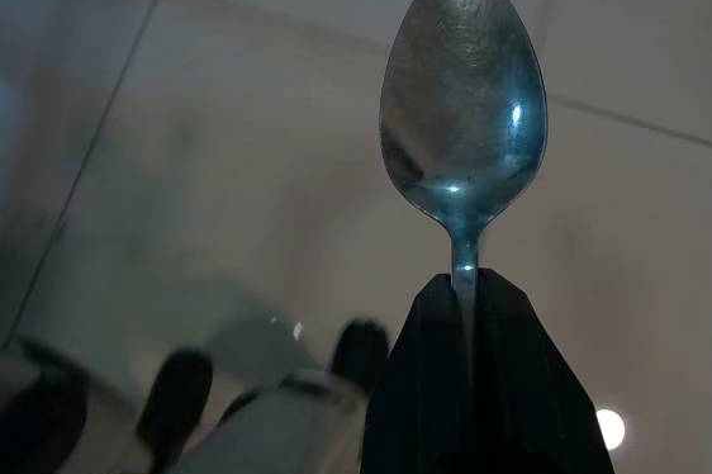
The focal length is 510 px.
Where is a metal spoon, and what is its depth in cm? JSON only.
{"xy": [465, 115], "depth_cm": 11.9}
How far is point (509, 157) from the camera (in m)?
0.118
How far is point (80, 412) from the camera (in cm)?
35.4
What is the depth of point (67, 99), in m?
0.851
